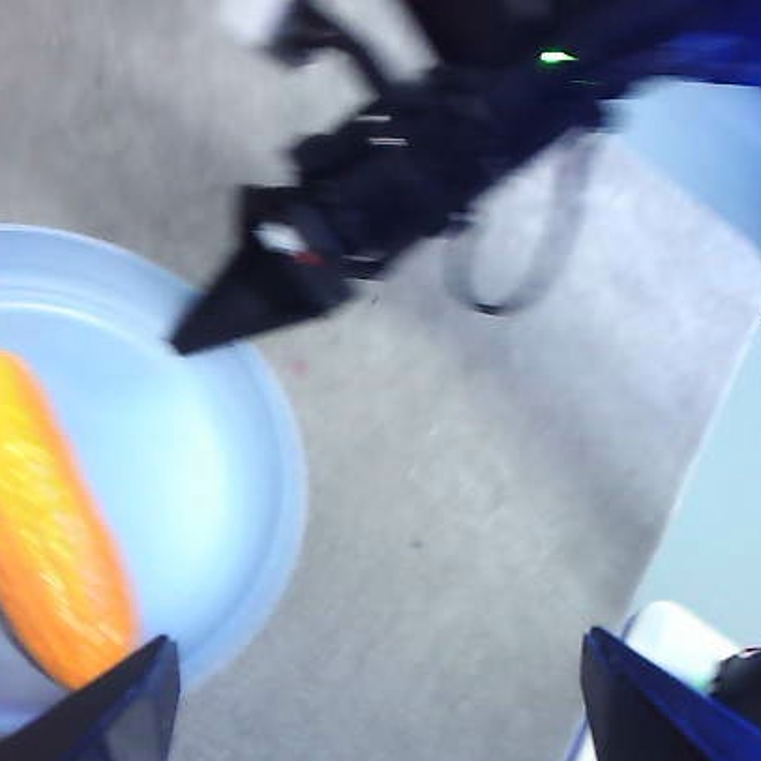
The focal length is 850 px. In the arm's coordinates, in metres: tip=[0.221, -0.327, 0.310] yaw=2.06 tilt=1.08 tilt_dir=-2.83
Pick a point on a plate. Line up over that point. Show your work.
Plate: pixel (188, 448)
Spot straight below the gripper: below the image
Offset right in the image: about -0.028 m
Offset up in the image: about 0.212 m
Image right, in the arm's axes = (cos(yaw), sin(yaw)) = (cos(2.06), sin(2.06)) = (-0.470, 0.883)
Image up, in the arm's axes = (-sin(yaw), cos(yaw)) = (-0.883, -0.470)
Move = offset right * image right + offset up * image up = -0.028 * (-0.470, 0.883) + 0.212 * (-0.883, -0.470) = (-0.174, -0.124) m
Target = tip + move = (0.221, -0.327) + (-0.174, -0.124) = (0.047, -0.451) m
Distance to move = sqrt((-0.174)^2 + (-0.124)^2) = 0.214 m
Already lined up (within 0.02 m)? 0.214 >= 0.02, so no
